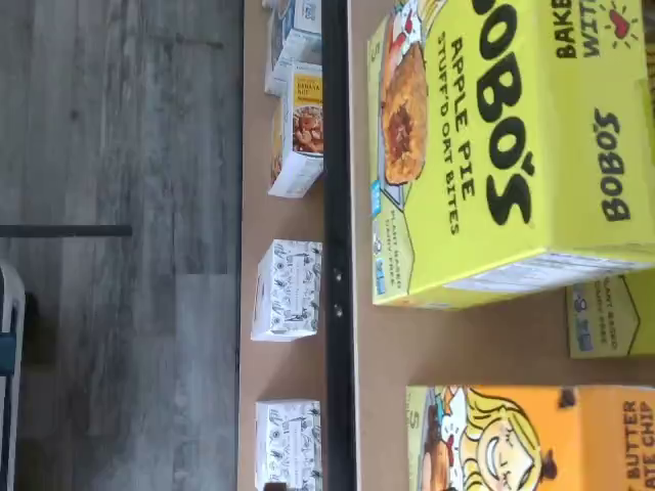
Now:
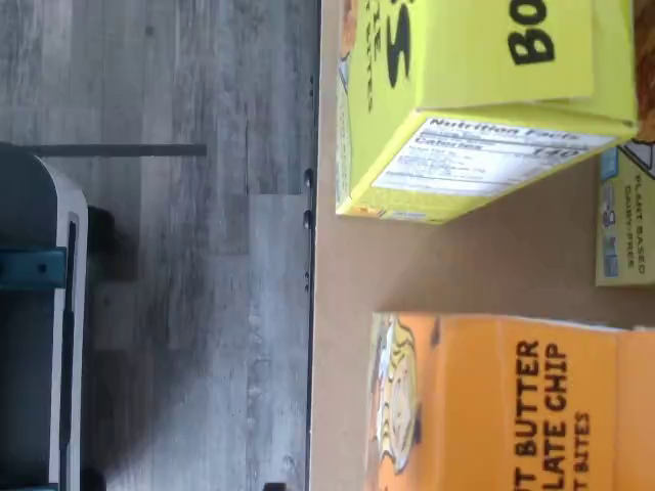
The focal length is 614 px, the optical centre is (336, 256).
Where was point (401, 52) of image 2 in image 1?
[515, 204]
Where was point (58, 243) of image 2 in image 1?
[4, 330]
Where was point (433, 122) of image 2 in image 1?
[550, 254]
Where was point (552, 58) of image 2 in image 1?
[628, 218]
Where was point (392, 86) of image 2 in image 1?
[499, 224]
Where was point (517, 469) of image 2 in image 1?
[631, 487]
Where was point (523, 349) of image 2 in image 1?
[627, 407]
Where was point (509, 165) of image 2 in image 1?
[564, 276]
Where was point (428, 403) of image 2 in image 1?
[560, 449]
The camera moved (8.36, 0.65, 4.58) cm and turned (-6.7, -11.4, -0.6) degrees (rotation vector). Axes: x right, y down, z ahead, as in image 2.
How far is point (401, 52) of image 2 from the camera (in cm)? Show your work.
In image 1: (515, 204)
Lens distortion: small
Corrected for the turn = (515, 204) rotated by (6.7, 11.4, 0.6) degrees = (664, 126)
Parallax in x = 664 - 401 = 263 px
Pixels from centre = 664 - 336 = 328 px
Depth = (focal length * move right - pixels from centre * move ahead) / parallax = (614 * 8.36 - 328 * 4.58) / 263 = (5133.04 - 1502.24) / 263 = 3630.8 / 263 = 13.8 cm
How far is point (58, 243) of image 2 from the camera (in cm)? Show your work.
In image 1: (4, 330)
Lens distortion: small
Corrected for the turn = (4, 330) rotated by (6.7, 11.4, 0.6) degrees = (150, 252)
Parallax in x = 150 - 58 = 92 px
Pixels from centre = 150 - 336 = -186 px
Depth = (focal length * move right - pixels from centre * move ahead) / parallax = (614 * 8.36 - (-186) * 4.58) / 92 = (5133.04 - (-851.88)) / 92 = 5984.92 / 92 = 65.1 cm
